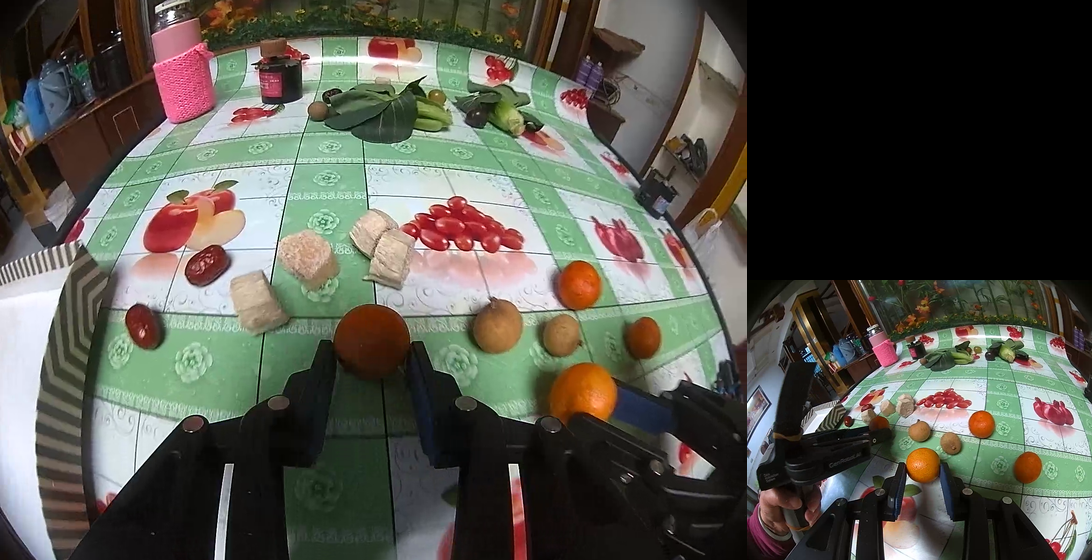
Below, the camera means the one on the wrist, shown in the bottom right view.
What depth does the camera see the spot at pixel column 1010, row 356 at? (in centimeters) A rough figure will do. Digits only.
23
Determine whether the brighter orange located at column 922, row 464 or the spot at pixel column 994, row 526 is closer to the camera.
spot at pixel column 994, row 526
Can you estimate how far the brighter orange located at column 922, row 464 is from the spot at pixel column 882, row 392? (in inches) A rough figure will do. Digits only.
11
